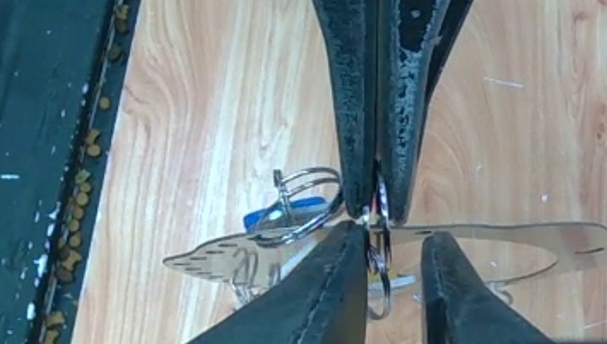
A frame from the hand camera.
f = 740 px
The actual distance between the point at 233,132 and the point at 488,314 is close to 32.6 cm.
The real-world distance between the point at 324,303 and the point at 548,187 is approximately 32.0 cm.
The camera sees the point at 327,334 at a depth of 9.8 cm.
In camera coordinates, the point at 324,303 has a depth of 10.2 cm.
Checking the point at 488,314 against the point at 250,185, the one with less depth is the point at 488,314.
